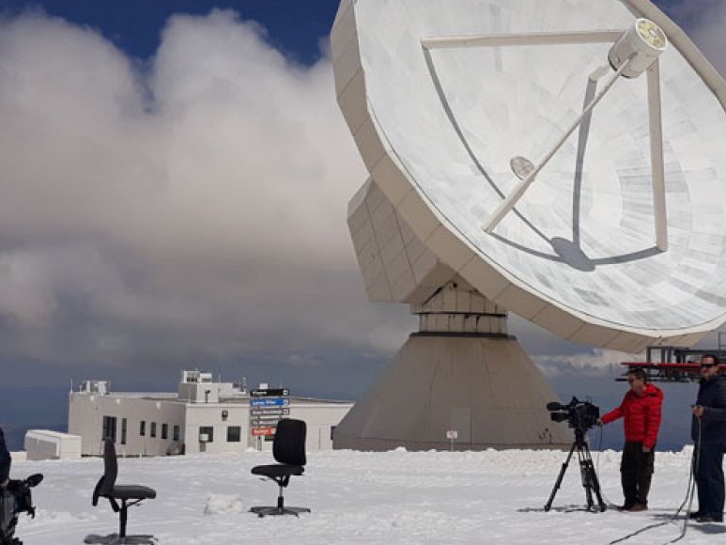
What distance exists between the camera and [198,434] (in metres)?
54.6

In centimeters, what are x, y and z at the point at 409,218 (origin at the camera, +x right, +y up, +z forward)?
(92, 106, 2014)

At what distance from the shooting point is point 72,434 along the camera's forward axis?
65206 mm

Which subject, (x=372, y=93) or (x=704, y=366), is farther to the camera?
(x=372, y=93)

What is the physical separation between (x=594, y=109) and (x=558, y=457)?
9.16 metres

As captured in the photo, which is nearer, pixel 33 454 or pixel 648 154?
pixel 648 154

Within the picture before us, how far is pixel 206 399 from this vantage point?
185 ft

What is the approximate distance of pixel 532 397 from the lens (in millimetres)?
29317

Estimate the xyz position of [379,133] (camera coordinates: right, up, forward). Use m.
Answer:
(0.34, 2.67, 19.80)

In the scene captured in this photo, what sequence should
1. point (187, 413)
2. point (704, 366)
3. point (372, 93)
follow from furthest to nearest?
point (187, 413), point (372, 93), point (704, 366)

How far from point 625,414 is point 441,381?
54.8 ft

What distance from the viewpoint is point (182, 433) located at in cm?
5480

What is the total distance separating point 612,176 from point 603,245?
2.80 metres

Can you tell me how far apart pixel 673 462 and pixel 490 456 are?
168 inches

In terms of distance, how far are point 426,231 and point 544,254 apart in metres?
3.52

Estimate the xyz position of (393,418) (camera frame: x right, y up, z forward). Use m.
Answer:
(0.89, -4.15, 28.78)

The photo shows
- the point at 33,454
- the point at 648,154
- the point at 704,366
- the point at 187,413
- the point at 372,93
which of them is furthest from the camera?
the point at 33,454

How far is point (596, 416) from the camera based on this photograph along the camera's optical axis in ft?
41.4

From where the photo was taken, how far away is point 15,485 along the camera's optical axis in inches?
237

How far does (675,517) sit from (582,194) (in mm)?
14319

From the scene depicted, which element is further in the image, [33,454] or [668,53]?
[33,454]

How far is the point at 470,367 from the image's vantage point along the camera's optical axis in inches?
1143

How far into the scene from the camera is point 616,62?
23.5 m
